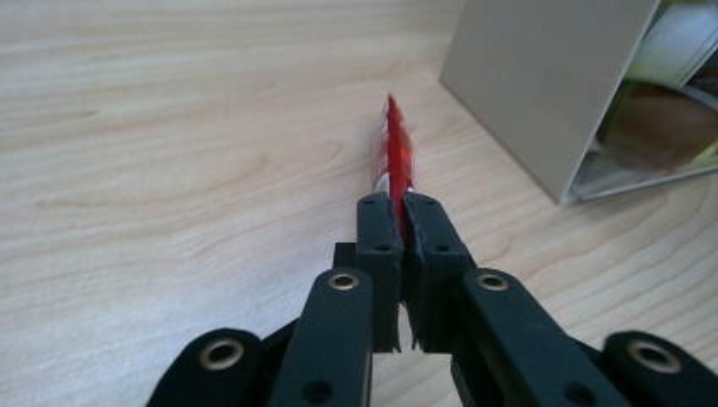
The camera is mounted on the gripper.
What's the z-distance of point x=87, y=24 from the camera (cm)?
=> Maybe 23.8 cm.
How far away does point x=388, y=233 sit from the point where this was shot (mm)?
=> 82 mm.
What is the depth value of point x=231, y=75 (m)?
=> Close to 0.231 m.
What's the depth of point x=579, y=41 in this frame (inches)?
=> Approximately 6.9 in.
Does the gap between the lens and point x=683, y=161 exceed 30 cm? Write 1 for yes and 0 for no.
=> 0
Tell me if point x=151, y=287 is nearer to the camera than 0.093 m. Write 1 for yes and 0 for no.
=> 0
